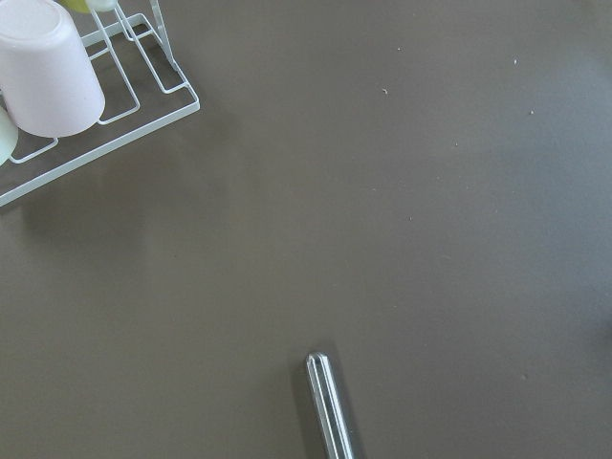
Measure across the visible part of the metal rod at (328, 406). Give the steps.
True size: about 2.1 cm
Edge pixels: (316, 410), (339, 404)
Apparent size = sqrt((339 - 316)^2 + (410 - 404)^2) = 24 px
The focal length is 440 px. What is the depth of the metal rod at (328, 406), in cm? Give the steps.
Distance from the camera = focal length * true size / apparent size = 440 * 2.1 / 24 = 38.5 cm
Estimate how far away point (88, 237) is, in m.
0.42
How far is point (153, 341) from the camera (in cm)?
40.2
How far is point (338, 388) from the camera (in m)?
0.41
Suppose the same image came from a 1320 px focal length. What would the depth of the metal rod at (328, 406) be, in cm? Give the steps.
Distance from the camera = focal length * true size / apparent size = 1320 * 2.1 / 24 = 115.5 cm
